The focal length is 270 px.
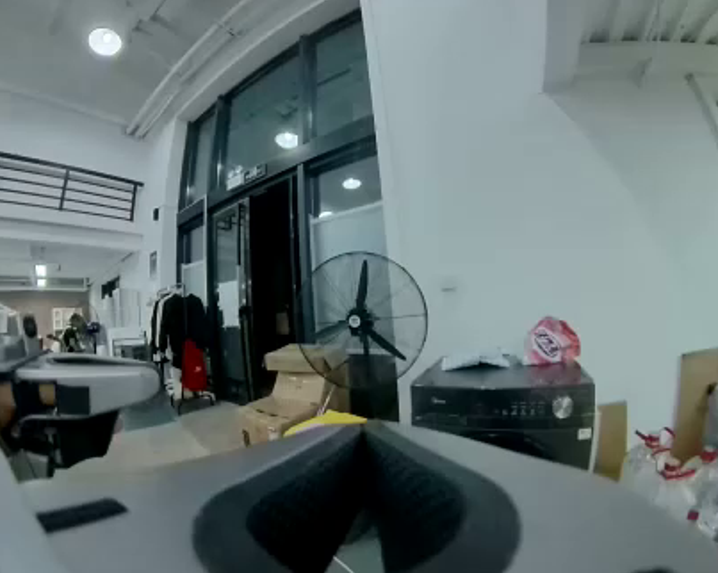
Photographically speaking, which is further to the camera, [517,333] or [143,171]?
[143,171]

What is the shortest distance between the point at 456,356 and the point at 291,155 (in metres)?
2.481

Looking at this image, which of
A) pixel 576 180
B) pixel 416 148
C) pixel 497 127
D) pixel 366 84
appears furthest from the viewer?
pixel 366 84

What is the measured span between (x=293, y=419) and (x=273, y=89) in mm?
3856

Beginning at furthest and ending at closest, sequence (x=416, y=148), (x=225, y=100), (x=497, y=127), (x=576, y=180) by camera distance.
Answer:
(x=225, y=100), (x=416, y=148), (x=497, y=127), (x=576, y=180)

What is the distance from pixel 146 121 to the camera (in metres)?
3.858

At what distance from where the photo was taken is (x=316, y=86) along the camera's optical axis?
106.92 inches

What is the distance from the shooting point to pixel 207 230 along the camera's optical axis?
3.270 meters

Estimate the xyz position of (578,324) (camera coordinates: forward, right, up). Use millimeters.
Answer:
(1221, 1194, -207)

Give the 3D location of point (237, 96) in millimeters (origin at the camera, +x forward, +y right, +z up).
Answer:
(3509, -1895, 2968)

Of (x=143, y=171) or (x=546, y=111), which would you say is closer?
(x=546, y=111)

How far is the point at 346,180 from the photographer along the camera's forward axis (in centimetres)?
244.8

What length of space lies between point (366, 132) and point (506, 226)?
1.461 metres

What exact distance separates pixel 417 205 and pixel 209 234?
9.331 ft

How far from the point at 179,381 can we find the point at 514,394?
11.088 ft

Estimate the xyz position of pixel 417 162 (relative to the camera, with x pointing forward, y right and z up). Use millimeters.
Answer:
(1698, 393, 834)

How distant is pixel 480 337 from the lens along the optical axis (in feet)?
4.872

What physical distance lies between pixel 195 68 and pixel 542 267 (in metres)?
5.136

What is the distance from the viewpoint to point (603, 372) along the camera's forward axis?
3.705 ft

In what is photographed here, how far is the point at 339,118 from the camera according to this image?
2.504 metres

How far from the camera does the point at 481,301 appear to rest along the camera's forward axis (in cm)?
149.0

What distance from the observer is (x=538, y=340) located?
928mm

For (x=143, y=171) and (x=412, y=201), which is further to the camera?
(x=143, y=171)
